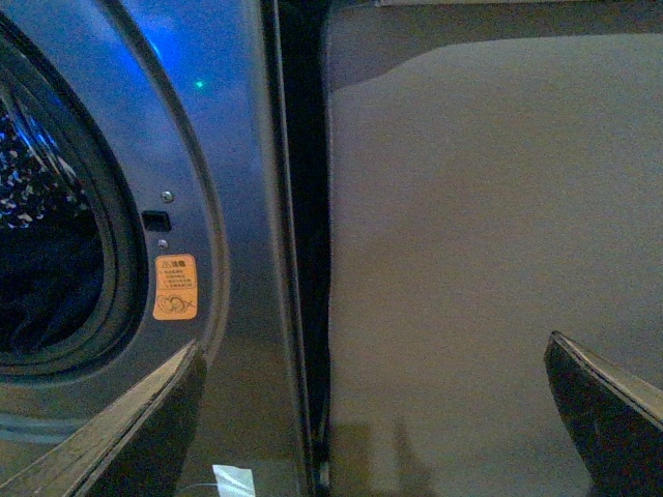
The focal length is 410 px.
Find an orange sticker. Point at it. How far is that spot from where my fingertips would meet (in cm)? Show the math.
Where the fingertips would meet: at (364, 346), depth: about 10.0 cm
Orange sticker: at (174, 287), depth: about 28.5 cm
Ahead = object depth - fingertip depth = 28.5 - 10.0 = 18.5 cm
Right of the fingertips: about -11.7 cm
Down from the fingertips: about 0.1 cm
Distance = sqrt(ahead^2 + right^2 + down^2) = sqrt(18.5^2 + (-11.7)^2 + 0.1^2) = 21.9 cm
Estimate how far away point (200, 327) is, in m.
0.301
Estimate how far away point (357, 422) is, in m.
0.363
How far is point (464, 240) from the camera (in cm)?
26.1
